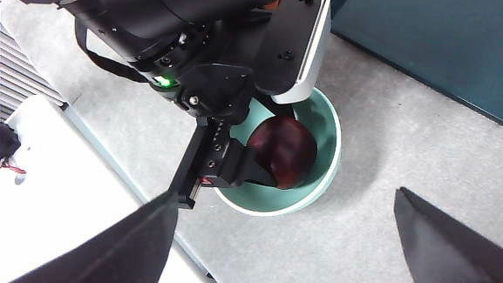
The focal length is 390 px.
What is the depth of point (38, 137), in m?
0.50
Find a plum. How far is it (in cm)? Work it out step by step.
Location: (283, 151)
Opposite edges: (263, 122), (305, 174)
Span in pixels = sqrt((305 - 263)^2 + (174 - 122)^2) = 67 px
Physical span: about 5.3 cm
Distance from the camera = focal length * physical span / span in pixels = 390 * 5.3 / 67 = 30.9 cm
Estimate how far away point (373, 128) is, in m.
0.36
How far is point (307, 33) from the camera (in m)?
0.19
